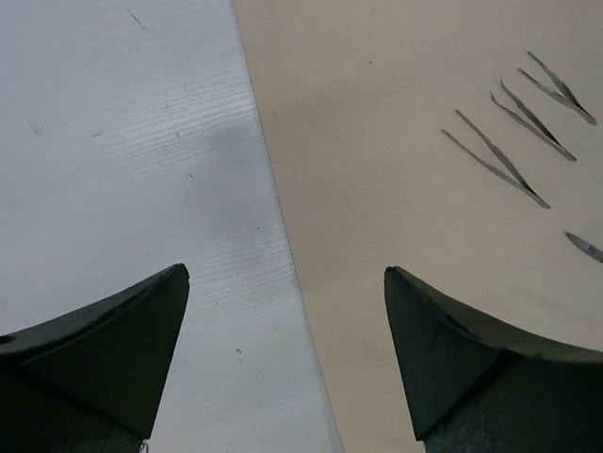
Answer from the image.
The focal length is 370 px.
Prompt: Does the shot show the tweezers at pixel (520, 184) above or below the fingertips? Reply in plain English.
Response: In the shot, the tweezers at pixel (520, 184) is above the fingertips.

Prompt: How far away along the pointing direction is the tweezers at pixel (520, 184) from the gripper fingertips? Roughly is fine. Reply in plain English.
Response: The forward distance from the fingertips along the tool axis to the tweezers at pixel (520, 184) is 0.18 metres.

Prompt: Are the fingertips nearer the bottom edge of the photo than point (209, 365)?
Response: No.

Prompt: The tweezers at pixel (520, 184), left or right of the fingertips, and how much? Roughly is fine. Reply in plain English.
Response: I need to move sideways to line up with the tweezers at pixel (520, 184), and the move is 0.21 metres right.

